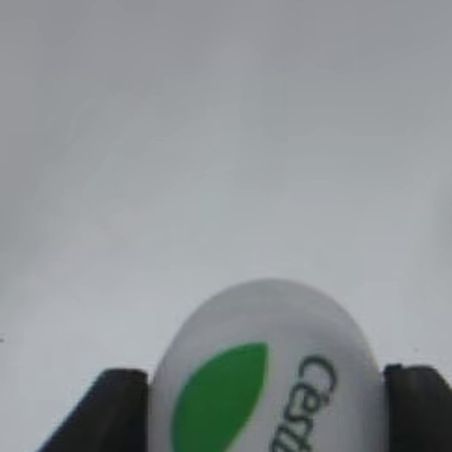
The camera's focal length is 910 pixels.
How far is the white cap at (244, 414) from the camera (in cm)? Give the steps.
Physical size ≈ 2.9 cm
Edges: (149, 414), (386, 414)
Size in the image = 386 − 149 = 237 px
Depth = focal length × physical size ÷ size in the image = 910 × 2.9 ÷ 237 = 11.1 cm
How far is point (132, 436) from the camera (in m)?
0.104
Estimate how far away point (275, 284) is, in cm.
13.7
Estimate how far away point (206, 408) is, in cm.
10.8
